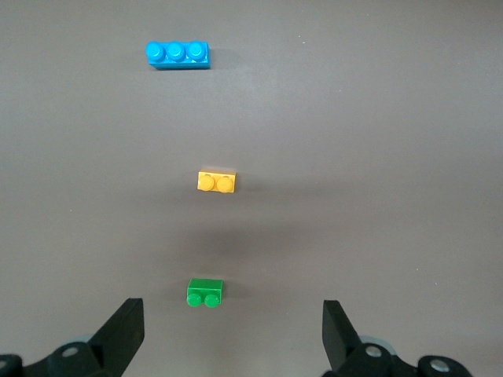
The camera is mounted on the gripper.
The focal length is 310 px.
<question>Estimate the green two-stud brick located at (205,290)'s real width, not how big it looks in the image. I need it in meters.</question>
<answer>0.043m</answer>
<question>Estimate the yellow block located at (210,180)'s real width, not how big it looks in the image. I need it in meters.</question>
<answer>0.034m</answer>
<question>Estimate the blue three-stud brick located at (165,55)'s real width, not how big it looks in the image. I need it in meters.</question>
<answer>0.040m</answer>
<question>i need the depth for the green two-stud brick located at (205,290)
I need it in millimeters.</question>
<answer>562mm</answer>
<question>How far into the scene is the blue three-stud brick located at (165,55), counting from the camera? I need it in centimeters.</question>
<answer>47.3cm</answer>
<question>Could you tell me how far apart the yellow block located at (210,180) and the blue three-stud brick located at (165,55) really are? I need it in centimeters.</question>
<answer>20.8cm</answer>
